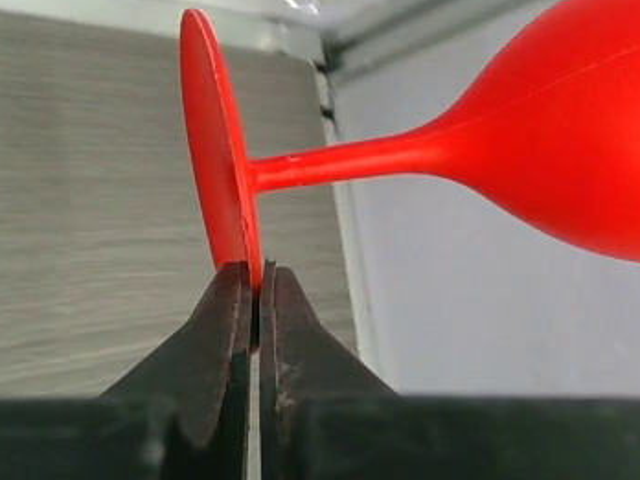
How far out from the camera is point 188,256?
0.34 m

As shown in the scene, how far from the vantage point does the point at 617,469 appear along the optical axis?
0.114 ft

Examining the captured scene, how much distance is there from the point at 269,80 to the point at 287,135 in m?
0.03

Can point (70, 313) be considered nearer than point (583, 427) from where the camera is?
No

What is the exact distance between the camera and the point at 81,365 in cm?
29.1

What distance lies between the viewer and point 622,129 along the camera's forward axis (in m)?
0.15

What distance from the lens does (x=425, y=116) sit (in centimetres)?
44.4

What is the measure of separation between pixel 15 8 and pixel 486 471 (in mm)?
315

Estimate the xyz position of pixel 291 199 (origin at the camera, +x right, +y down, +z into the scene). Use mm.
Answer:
(-16, -22, 391)

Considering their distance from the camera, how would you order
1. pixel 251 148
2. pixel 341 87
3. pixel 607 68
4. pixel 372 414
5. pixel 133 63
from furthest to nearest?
1. pixel 341 87
2. pixel 251 148
3. pixel 133 63
4. pixel 607 68
5. pixel 372 414

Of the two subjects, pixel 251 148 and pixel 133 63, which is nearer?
pixel 133 63

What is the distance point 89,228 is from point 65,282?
26 mm

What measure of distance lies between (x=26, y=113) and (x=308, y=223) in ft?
0.54

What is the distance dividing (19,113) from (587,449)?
0.29 m

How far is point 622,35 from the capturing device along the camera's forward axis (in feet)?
0.51

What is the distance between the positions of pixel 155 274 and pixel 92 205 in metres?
0.04

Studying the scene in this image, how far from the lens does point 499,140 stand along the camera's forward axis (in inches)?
6.47

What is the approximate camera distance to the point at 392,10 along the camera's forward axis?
1.403 feet

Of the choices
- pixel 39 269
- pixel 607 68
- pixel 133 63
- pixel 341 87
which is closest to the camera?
pixel 607 68

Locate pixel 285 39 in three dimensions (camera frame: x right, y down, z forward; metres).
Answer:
(-0.020, -0.118, 0.419)

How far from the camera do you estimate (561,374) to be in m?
0.39

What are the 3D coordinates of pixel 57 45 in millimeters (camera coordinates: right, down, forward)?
(-115, -86, 305)
